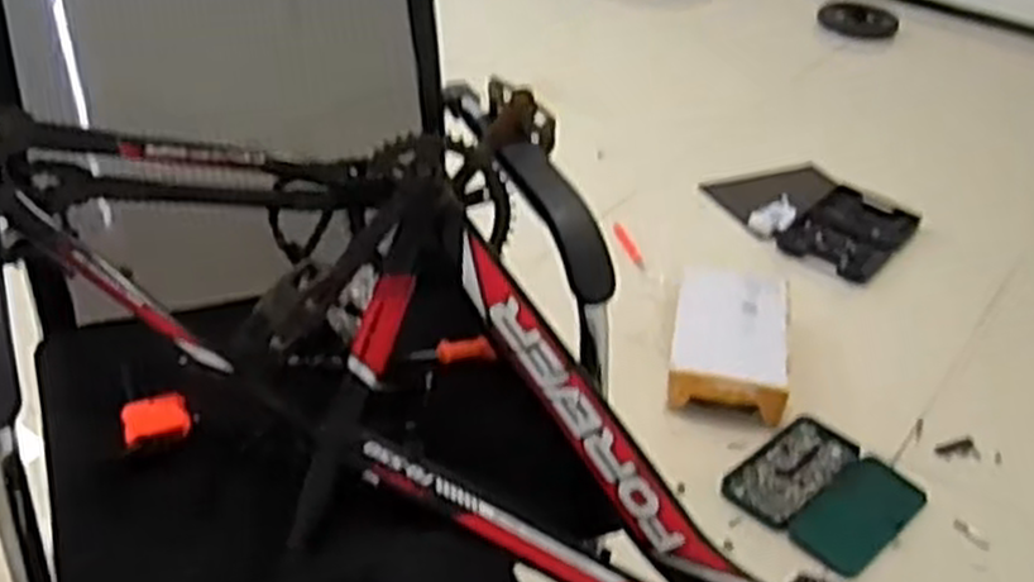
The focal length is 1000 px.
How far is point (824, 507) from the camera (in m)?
1.563
